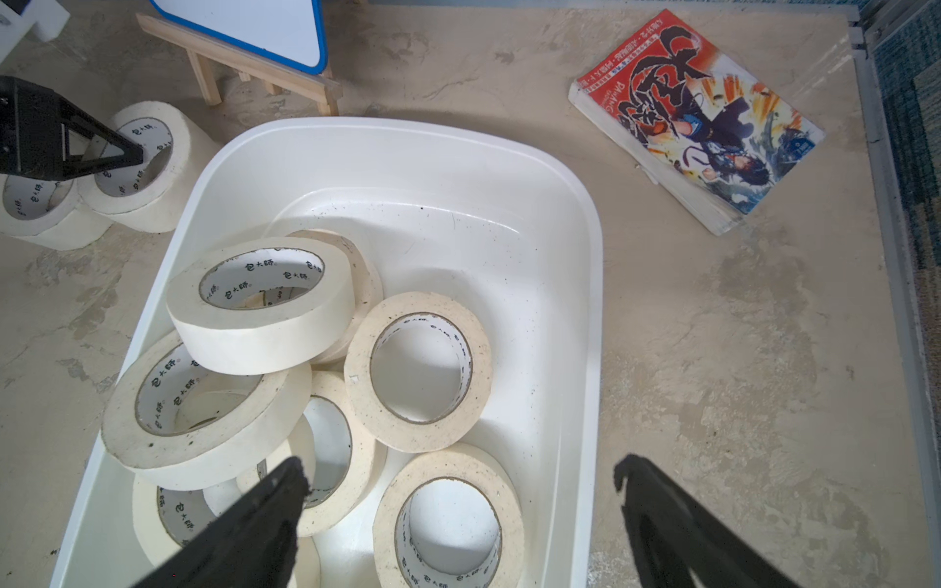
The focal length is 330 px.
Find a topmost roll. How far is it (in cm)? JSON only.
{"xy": [138, 194], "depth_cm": 31.7}
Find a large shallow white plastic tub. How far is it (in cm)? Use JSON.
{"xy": [472, 219], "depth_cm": 34.5}
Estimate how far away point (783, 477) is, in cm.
28.0
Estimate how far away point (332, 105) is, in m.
0.329
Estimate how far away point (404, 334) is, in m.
0.326
